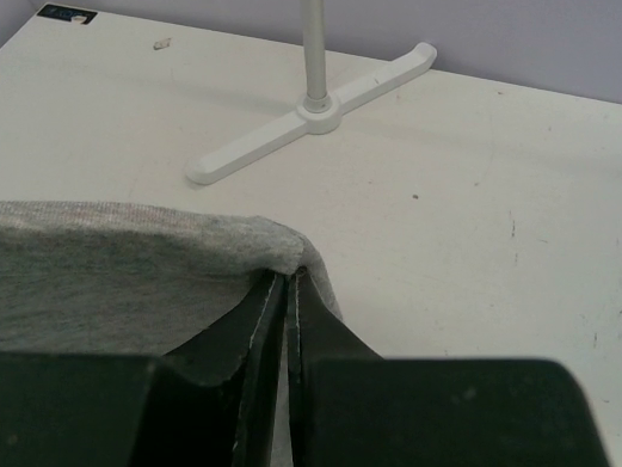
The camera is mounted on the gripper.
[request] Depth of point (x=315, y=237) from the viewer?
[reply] 527mm
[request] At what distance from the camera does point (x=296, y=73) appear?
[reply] 665mm
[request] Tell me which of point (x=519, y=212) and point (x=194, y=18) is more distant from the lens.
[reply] Point (x=194, y=18)
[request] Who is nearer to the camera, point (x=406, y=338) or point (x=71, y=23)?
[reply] Point (x=406, y=338)
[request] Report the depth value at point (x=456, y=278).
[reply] 489mm
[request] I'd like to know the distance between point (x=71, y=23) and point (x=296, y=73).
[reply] 420mm
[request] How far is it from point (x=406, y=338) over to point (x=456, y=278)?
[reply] 85mm
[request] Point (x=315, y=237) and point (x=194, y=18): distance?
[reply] 453mm
